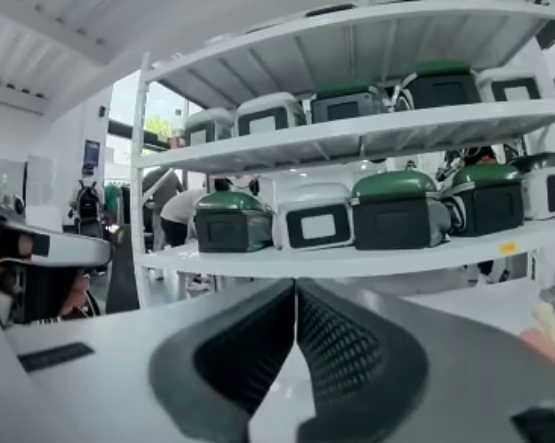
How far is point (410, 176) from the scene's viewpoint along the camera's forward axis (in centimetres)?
64.3

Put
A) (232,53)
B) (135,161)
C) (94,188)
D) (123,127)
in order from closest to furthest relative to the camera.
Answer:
(232,53), (135,161), (94,188), (123,127)

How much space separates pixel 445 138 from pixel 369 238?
0.625 m

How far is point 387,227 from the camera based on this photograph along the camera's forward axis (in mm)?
696

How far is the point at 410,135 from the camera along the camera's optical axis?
29.73 inches

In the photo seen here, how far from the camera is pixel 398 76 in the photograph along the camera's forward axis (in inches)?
38.72

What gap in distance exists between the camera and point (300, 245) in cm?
86.4

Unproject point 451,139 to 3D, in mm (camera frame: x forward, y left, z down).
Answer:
(872, -844, -362)

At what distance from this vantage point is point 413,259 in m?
0.600

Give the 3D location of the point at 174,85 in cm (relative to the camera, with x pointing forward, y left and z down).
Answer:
(102.4, 56.6, -69.3)

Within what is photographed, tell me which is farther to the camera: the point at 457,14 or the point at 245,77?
the point at 245,77

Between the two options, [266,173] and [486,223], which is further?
[266,173]

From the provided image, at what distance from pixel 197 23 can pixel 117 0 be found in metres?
0.772

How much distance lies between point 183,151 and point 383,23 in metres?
0.920

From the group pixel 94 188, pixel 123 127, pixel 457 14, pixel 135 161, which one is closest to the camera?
pixel 457 14

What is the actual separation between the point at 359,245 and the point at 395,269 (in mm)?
167

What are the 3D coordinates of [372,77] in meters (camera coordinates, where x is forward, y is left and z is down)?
(1.016, -0.521, -0.773)

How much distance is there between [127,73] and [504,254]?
311.4 cm

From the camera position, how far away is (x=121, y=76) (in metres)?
1.908

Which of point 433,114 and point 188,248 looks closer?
point 433,114

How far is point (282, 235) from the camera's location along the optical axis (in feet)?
2.889

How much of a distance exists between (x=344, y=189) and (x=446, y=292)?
34.95 inches

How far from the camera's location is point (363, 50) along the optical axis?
2.554 feet
